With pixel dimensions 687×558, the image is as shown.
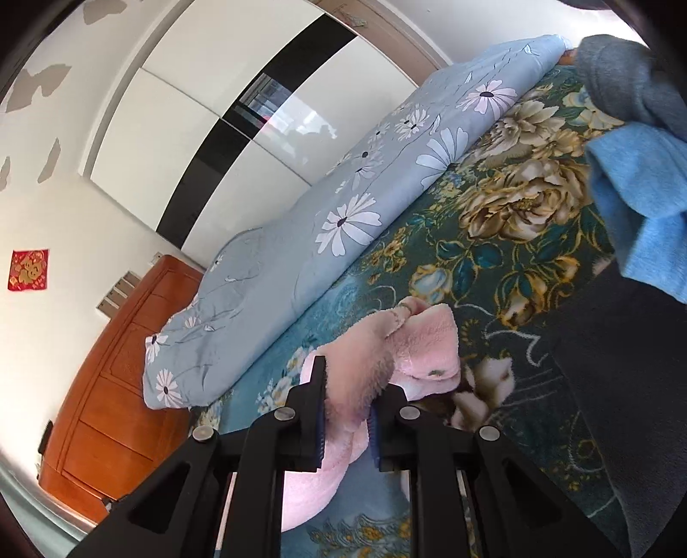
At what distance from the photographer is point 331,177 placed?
1.135 m

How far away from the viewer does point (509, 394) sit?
0.615 feet

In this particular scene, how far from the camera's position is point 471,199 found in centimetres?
37.1

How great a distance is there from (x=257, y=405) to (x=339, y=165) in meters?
1.125

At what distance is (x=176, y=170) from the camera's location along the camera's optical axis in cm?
148.0

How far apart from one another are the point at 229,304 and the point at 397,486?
104.7cm

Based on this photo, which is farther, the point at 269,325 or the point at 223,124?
the point at 223,124

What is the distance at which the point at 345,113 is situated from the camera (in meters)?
1.406

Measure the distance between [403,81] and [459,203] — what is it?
1.543 m

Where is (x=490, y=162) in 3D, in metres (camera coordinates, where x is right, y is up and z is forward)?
(0.265, 0.237, 0.372)

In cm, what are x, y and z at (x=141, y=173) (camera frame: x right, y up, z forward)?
(-155.8, 94.4, 143.5)

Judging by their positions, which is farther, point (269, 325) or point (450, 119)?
point (269, 325)

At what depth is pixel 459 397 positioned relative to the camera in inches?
8.94

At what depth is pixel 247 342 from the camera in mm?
731

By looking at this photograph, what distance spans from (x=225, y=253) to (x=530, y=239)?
4.987 feet

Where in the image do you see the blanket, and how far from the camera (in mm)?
(493, 258), 281 mm

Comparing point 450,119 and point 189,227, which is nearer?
point 450,119

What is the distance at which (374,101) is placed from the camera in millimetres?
1364
